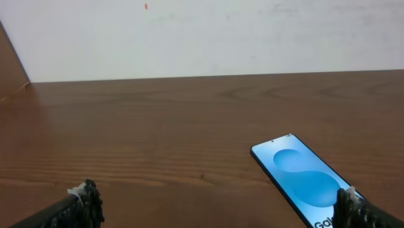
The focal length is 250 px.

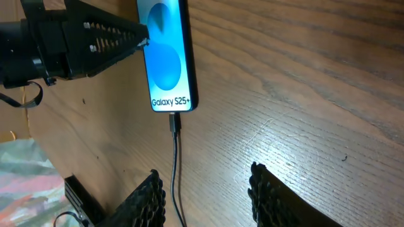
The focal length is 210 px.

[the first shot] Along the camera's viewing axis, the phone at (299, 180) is 299 millimeters out.
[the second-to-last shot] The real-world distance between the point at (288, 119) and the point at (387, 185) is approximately 175 millimeters.
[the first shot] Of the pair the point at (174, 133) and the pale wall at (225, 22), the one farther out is the pale wall at (225, 22).
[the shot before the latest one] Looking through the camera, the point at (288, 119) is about 427 millimeters away.
